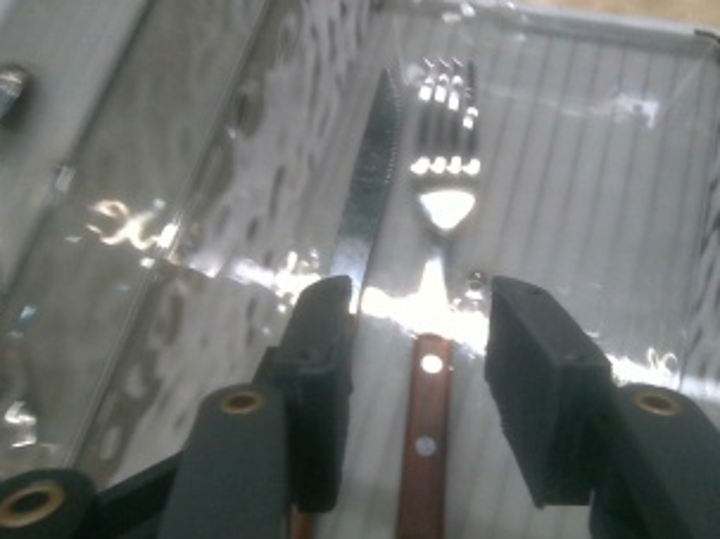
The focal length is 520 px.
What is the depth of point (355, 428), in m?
0.184
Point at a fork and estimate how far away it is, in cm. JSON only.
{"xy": [447, 165], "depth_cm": 20.8}
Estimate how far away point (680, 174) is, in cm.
19.7
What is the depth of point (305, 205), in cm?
21.1
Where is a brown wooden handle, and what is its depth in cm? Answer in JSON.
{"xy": [421, 478], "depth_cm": 17.1}
